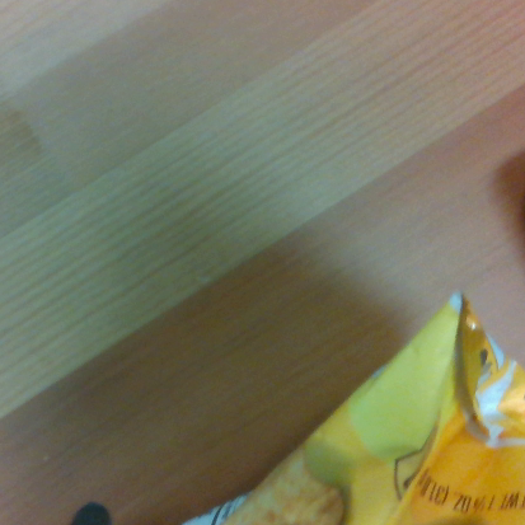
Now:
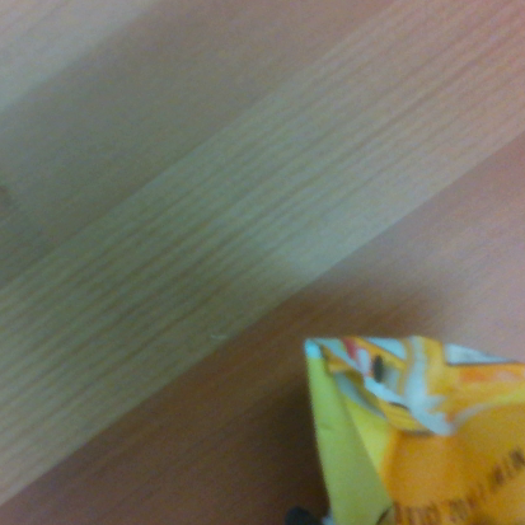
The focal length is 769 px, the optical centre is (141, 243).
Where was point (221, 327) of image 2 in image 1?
[207, 270]
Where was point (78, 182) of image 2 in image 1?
[95, 138]
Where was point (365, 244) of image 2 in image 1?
[330, 208]
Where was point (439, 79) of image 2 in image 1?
[396, 75]
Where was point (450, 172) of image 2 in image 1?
[403, 152]
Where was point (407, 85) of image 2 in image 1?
[370, 78]
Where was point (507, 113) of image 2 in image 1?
[451, 107]
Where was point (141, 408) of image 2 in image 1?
[135, 335]
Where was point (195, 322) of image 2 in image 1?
[185, 264]
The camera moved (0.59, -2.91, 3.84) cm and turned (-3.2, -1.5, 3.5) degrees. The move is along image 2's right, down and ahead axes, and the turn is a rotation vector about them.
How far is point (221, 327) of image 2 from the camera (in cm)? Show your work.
Match in image 1: (207, 270)
Lens distortion: small
Corrected for the turn = (207, 270) rotated by (3.2, 1.5, -3.5) degrees = (228, 222)
Disparity in y = 222 - 327 = -105 px
Pixels from centre = 222 - 243 = -21 px
Depth = (focal length * move down - pixels from centre * move ahead) / disparity = (769 * (-2.91) - (-21) * 3.84) / (-105) = (-2237.79 - (-80.64)) / (-105) = -2157.15 / (-105) = 20.5 cm
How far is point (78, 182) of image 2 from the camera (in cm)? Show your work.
Match in image 1: (95, 138)
Lens distortion: small
Corrected for the turn = (95, 138) rotated by (3.2, 1.5, -3.5) degrees = (107, 96)
Disparity in y = 96 - 182 = -86 px
Pixels from centre = 96 - 243 = -147 px
Depth = (focal length * move down - pixels from centre * move ahead) / disparity = (769 * (-2.91) - (-147) * 3.84) / (-86) = (-2237.79 - (-564.48)) / (-86) = -1673.31 / (-86) = 19.5 cm
